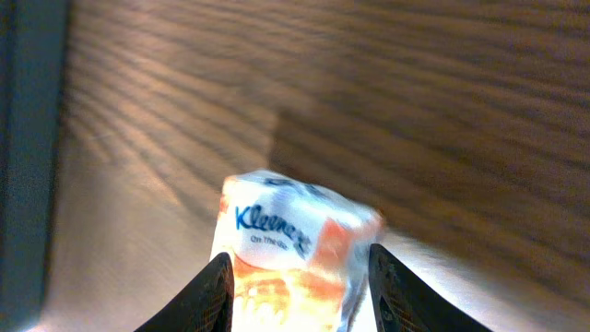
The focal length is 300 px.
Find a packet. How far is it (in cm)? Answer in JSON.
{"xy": [296, 233], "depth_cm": 9.3}
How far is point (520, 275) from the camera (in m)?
0.092
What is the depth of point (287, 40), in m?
0.127
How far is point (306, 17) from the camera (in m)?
0.122
